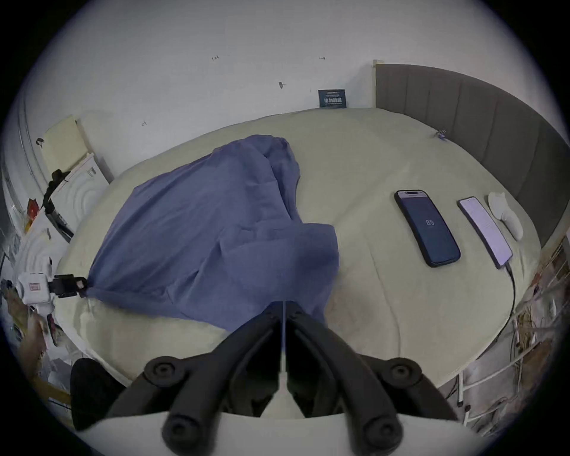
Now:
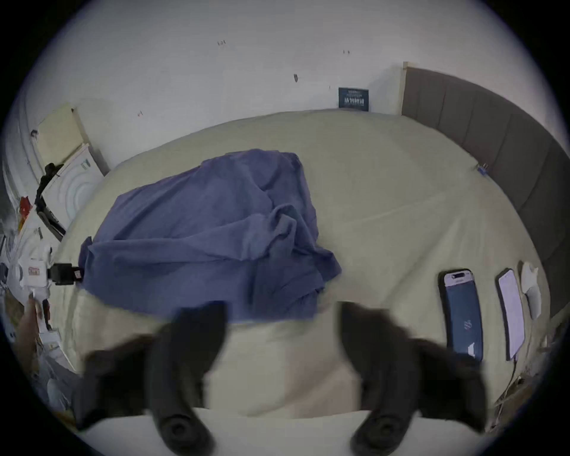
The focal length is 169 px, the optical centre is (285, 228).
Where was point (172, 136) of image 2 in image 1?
[174, 142]
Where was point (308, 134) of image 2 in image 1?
[293, 127]
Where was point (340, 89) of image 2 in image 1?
[320, 91]
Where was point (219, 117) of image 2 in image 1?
[216, 123]
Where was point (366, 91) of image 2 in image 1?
[342, 90]
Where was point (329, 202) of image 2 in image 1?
[308, 161]
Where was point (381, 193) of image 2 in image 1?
[346, 153]
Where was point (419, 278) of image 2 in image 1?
[377, 193]
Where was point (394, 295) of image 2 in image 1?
[358, 201]
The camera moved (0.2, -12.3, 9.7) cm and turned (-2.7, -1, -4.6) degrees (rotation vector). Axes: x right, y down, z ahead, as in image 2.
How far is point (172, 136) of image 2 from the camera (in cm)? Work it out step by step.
Match in image 1: (174, 142)
Lens distortion: too large to triangulate
Depth ≈ 80.4 cm
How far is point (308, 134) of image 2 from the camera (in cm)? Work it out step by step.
Match in image 1: (293, 127)
Lens distortion: too large to triangulate
Depth ≈ 45.0 cm
